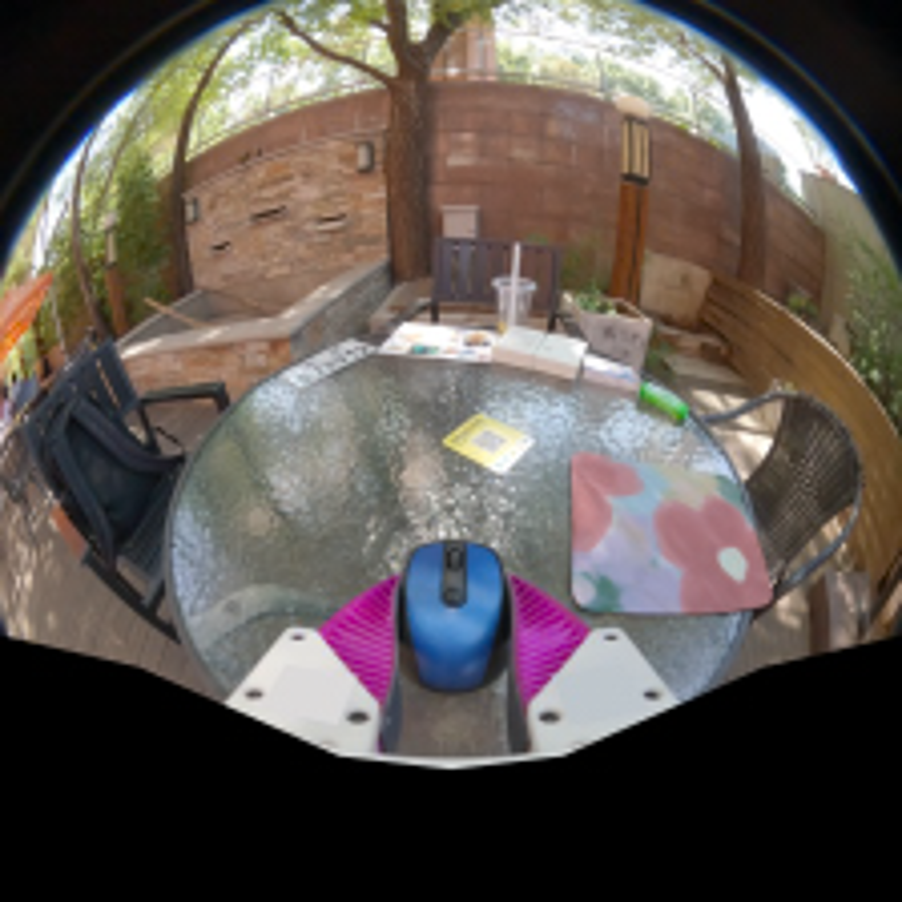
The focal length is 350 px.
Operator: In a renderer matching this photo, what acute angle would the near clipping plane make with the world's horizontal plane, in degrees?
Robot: 49 deg
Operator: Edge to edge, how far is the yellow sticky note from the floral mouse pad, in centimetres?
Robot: 5.4 cm
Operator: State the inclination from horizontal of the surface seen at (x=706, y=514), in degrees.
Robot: 0 deg
